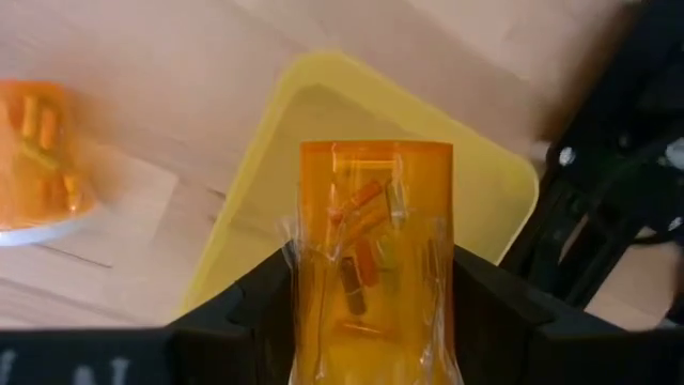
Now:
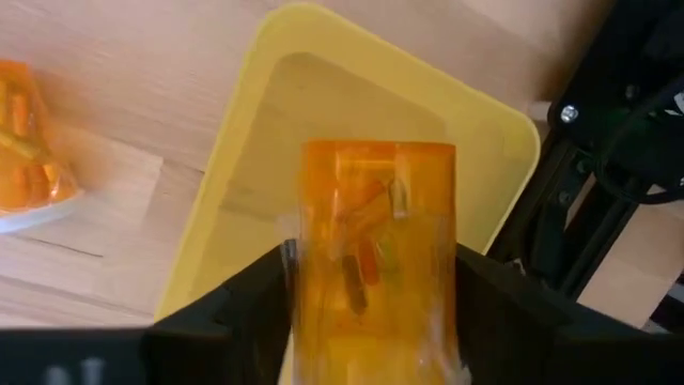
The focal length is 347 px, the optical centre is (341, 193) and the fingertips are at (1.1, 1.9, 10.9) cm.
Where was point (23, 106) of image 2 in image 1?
[52, 121]
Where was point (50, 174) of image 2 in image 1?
[70, 186]
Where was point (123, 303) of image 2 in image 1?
[125, 312]
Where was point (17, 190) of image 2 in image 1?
[37, 200]
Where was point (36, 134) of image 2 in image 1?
[62, 148]
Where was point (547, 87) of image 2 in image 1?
[547, 130]
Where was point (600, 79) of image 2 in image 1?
[596, 127]
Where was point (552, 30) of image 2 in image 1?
[553, 77]
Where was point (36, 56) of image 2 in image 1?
[70, 76]
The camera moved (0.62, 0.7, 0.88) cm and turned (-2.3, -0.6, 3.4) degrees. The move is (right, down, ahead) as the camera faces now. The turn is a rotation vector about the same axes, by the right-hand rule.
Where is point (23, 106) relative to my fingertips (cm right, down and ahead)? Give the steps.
Same point in image 1: (52, 121)
Lens distortion: small
With the camera's turn undone = (52, 121) rotated by (2.3, 0.6, -3.4) degrees = (52, 124)
Parallax in x = 52 − 23 = 29 px
Pixels from centre = 52 − 341 = -289 px
Depth = (focal length × move right − pixels from centre × move ahead) / parallax = (347 × 0.62 − (-289) × 0.88) / 29 = (215.14 − (-254.32)) / 29 = 469.46 / 29 = 16.2 cm
Right of the camera ≈ -15.0 cm
Down from the camera ≈ -4.1 cm
Offset = (right, down, depth) − fingertips = (-15.0, -4.1, 16.2) − (1.1, 1.9, 10.9) = (-16.1, -6.0, 5.3) cm
Between the fingers? no
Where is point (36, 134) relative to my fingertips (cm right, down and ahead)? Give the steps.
Same point in image 1: (62, 148)
Lens distortion: small
With the camera's turn undone = (62, 148) rotated by (2.3, 0.6, -3.4) degrees = (64, 151)
Parallax in x = 64 − 36 = 28 px
Pixels from centre = 64 − 341 = -277 px
Depth = (focal length × move right − pixels from centre × move ahead) / parallax = (347 × 0.62 − (-277) × 0.88) / 28 = (215.14 − (-243.76)) / 28 = 458.9 / 28 = 16.4 cm
Right of the camera ≈ -14.6 cm
Down from the camera ≈ -2.9 cm
Offset = (right, down, depth) − fingertips = (-14.6, -2.9, 16.4) − (1.1, 1.9, 10.9) = (-15.7, -4.8, 5.5) cm
Between the fingers? no
